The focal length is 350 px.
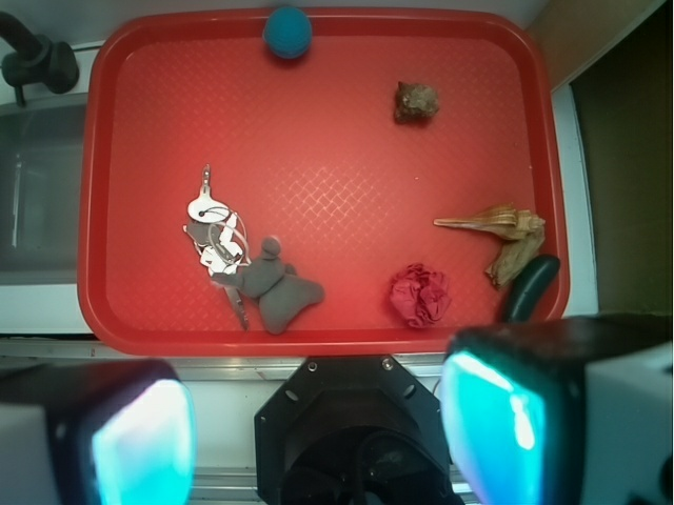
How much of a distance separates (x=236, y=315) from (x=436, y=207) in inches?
7.95

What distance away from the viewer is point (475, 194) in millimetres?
314

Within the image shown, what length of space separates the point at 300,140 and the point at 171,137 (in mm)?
120

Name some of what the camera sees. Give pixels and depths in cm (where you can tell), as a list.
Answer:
- dried husk [504,233]
- brown rock [418,102]: 30.0 cm
- dark green pepper [529,289]
- blue ball [286,29]: 30.0 cm
- tray [348,158]: 31.5 cm
- red paper wad [420,294]

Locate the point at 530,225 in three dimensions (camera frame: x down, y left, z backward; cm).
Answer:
(-2.7, -18.0, -29.0)

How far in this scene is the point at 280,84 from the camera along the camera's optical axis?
32.0 centimetres

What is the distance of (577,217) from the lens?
32.1cm

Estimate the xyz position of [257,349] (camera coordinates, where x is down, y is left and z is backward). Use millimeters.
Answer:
(76, 52, -286)

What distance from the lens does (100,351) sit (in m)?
0.306

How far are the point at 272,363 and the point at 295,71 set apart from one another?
0.271m

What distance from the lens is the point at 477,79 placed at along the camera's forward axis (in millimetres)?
324

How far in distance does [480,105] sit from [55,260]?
1.416 ft

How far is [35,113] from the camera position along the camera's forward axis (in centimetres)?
32.6

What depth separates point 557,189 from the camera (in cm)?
29.9

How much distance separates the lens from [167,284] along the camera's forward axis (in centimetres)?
30.4
